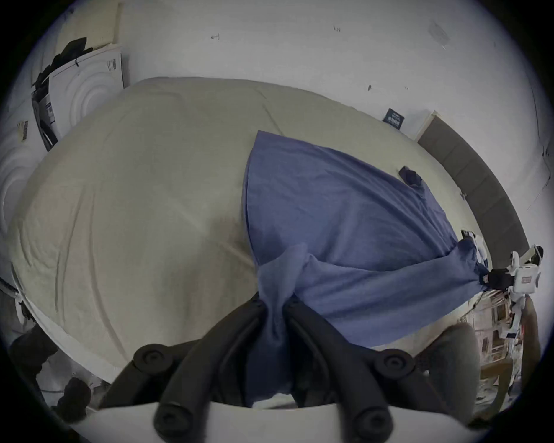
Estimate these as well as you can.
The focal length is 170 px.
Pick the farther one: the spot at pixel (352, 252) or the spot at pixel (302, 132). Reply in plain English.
Between the spot at pixel (352, 252) and the spot at pixel (302, 132), the more distant from the lens is the spot at pixel (302, 132).

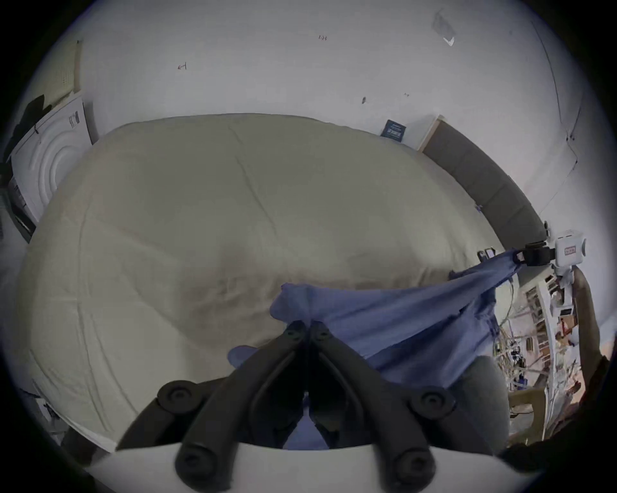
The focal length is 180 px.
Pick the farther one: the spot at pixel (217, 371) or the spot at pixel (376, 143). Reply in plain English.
Between the spot at pixel (217, 371) and the spot at pixel (376, 143), the more distant from the lens is the spot at pixel (376, 143).

